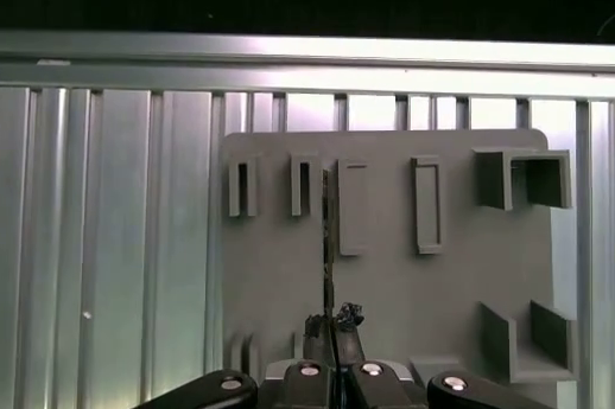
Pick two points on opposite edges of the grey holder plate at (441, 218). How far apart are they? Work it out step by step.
Physical size ~ 20.4 cm
Edge pixels: (223, 261), (550, 256)
Apparent size = sqrt((550 - 223)**2 + (261 - 256)**2) = 327 px
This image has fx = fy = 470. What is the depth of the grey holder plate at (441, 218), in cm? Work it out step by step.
Depth = focal length * physical size / apparent size = 470 * 20.4 / 327 = 29.3 cm
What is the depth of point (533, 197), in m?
0.289
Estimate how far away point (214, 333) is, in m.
0.296
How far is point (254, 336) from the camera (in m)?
0.285
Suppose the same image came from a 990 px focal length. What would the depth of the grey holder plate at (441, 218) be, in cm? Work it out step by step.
Depth = focal length * physical size / apparent size = 990 * 20.4 / 327 = 61.8 cm
